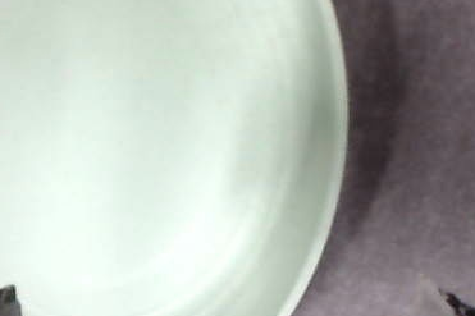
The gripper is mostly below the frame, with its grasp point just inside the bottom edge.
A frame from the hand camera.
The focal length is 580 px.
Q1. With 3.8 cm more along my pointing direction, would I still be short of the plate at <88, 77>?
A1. yes

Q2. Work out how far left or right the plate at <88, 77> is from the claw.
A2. Just about 4.7 cm left.

